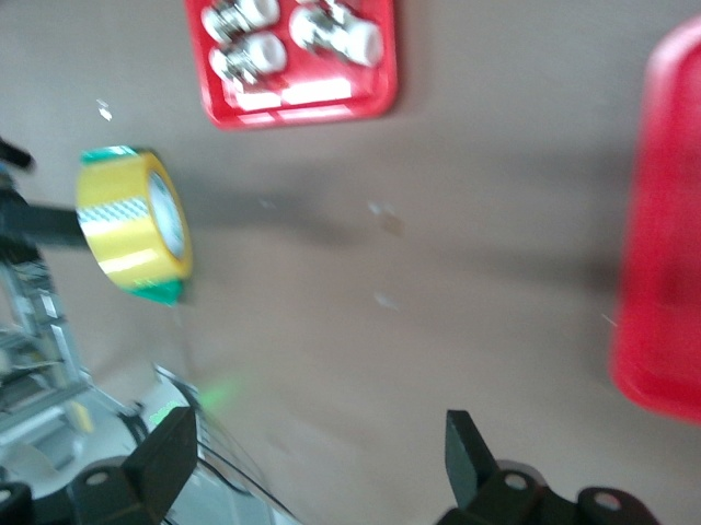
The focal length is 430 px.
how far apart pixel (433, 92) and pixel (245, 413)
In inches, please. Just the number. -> 29.7
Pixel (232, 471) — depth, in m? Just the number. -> 1.043
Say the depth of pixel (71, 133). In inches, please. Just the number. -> 38.1
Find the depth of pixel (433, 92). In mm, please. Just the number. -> 449
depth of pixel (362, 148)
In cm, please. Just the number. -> 52.4
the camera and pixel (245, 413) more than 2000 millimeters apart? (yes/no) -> no
